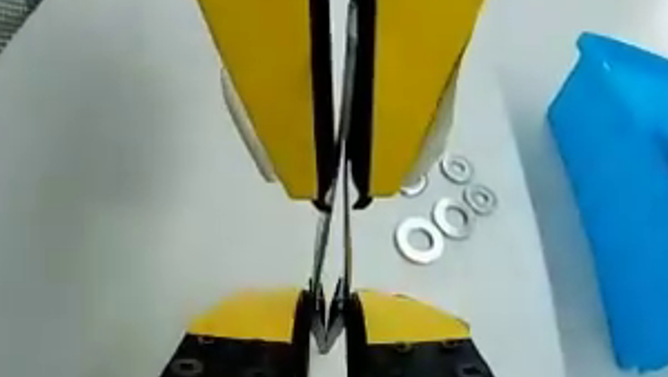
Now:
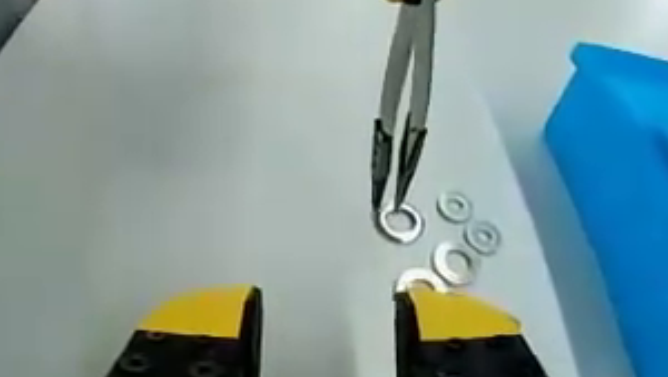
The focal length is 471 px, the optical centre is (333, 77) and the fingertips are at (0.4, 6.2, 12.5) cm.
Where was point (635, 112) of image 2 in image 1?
[635, 104]
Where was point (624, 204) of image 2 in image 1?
[614, 181]
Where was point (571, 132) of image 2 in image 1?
[572, 114]
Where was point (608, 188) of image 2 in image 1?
[601, 166]
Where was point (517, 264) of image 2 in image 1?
[510, 226]
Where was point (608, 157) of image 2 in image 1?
[606, 141]
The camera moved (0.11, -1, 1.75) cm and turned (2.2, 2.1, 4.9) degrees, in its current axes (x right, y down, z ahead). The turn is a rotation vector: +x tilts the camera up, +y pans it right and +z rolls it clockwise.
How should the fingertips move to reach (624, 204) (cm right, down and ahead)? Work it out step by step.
Same point in image 1: (614, 181)
Lens distortion: too large to triangulate
Depth ≈ 16.4 cm
Right of the camera ≈ 12.1 cm
Down from the camera ≈ 5.3 cm
Offset = (right, down, depth) − fingertips = (12.1, 5.3, 16.4) − (0.4, 6.2, 12.5) = (11.7, -0.9, 3.9) cm
Is that point where the fingertips would close? no
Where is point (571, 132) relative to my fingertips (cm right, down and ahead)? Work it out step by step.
Same point in image 1: (572, 114)
Lens distortion: too large to triangulate
Depth ≈ 20.8 cm
Right of the camera ≈ 11.6 cm
Down from the camera ≈ 2.7 cm
Offset = (right, down, depth) − fingertips = (11.6, 2.7, 20.8) − (0.4, 6.2, 12.5) = (11.2, -3.5, 8.3) cm
Is that point where the fingertips would close? no
